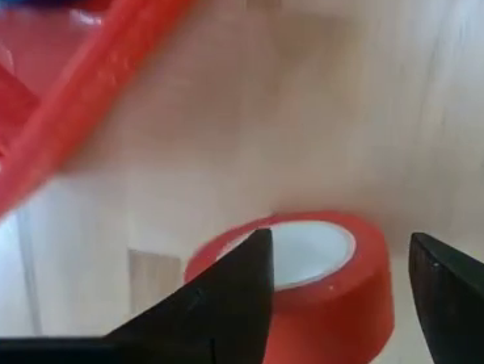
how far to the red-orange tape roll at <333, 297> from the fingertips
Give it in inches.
0.5 inches

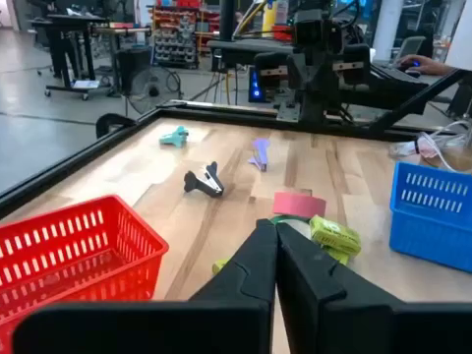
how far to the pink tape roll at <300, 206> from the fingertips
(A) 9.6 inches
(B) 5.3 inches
A

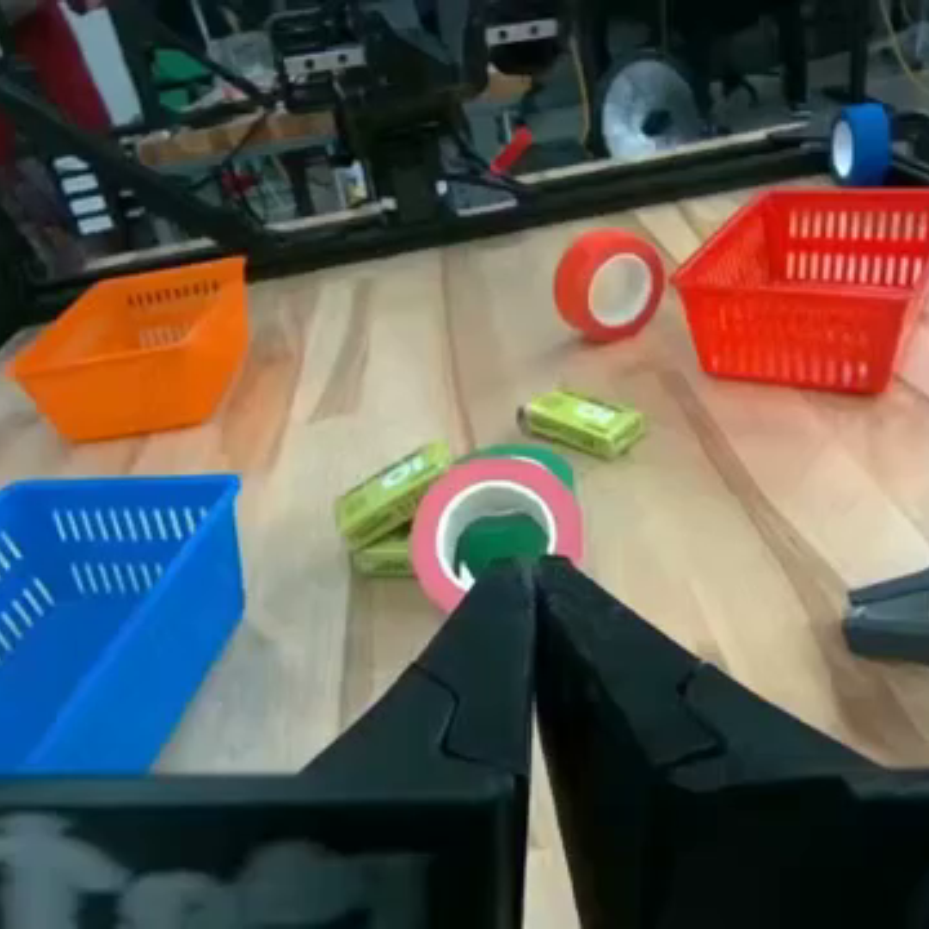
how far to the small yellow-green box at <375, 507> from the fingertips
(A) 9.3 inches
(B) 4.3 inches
A

